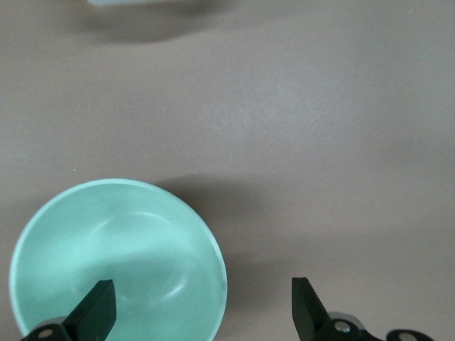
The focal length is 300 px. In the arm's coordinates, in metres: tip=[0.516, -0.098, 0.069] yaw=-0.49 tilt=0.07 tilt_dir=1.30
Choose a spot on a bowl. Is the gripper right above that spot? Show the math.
Bowl: pixel (125, 232)
Spot straight below the gripper: (208, 257)
Offset right in the picture: about -0.063 m
Offset up in the picture: about 0.014 m
Picture right, in the arm's axes = (cos(yaw), sin(yaw)) = (cos(-0.49), sin(-0.49)) = (0.882, -0.471)
Picture up, in the arm's axes = (-sin(yaw), cos(yaw)) = (0.471, 0.882)
Move = offset right * picture right + offset up * picture up = -0.063 * (0.882, -0.471) + 0.014 * (0.471, 0.882) = (-0.049, 0.042) m
Target = tip + move = (0.516, -0.098) + (-0.049, 0.042) = (0.467, -0.056) m
Length of the move = sqrt((-0.049)^2 + 0.042^2) = 0.065 m
Lined up (within 0.02 m)? 0.065 >= 0.02, so no
